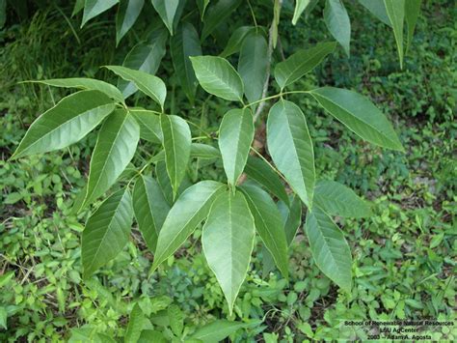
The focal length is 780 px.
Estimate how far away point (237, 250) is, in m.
0.69
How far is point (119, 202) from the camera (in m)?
0.81
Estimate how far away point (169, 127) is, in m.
0.73
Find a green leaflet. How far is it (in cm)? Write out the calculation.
Position in the image: (228, 242)
Edge pixels: (229, 191), (229, 313)
Size in the image = 313 - 191 = 122 px
True size ~ 11.0 cm
Distance = focal length * true size / size in the image = 780 * 11.0 / 122 = 70.3 cm
